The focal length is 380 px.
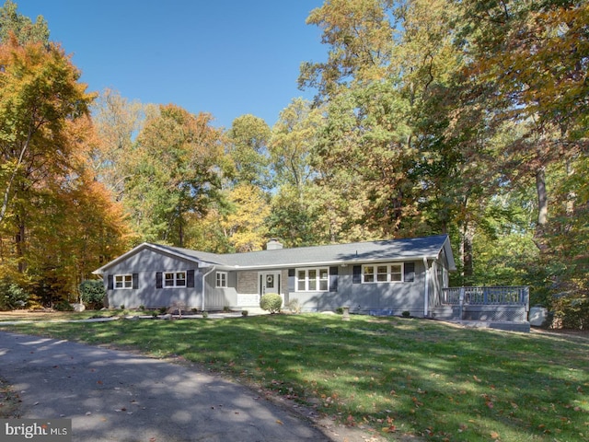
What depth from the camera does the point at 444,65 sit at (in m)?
24.8

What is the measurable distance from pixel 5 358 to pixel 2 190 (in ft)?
50.3

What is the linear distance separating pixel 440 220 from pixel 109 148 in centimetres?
2590

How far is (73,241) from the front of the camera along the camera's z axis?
72.5 ft

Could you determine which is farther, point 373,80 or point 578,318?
point 373,80

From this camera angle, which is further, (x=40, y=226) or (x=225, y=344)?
(x=40, y=226)

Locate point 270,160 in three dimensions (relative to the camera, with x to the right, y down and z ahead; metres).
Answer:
(-2.47, -6.11, 38.44)

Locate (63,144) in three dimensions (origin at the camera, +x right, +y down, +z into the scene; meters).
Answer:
(-12.35, -4.12, 20.31)

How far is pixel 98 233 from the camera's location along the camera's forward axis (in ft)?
78.5

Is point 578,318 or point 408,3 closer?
point 578,318

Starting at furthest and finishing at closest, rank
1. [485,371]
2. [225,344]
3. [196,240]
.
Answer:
[196,240]
[225,344]
[485,371]

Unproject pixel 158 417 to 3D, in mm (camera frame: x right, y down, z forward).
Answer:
(-1521, 2202, 4250)

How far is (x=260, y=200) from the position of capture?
117 feet

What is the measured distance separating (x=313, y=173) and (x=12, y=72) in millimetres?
23078

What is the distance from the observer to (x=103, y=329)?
1177cm

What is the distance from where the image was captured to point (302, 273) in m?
20.9

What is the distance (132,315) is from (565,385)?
54.1 ft

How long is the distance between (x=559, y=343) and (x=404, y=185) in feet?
47.4

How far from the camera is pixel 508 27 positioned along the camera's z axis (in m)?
16.2

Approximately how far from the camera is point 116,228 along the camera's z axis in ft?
78.7

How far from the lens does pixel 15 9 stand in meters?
24.5

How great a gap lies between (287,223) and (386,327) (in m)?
20.9

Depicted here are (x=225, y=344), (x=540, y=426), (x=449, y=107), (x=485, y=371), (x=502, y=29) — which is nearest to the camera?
(x=540, y=426)
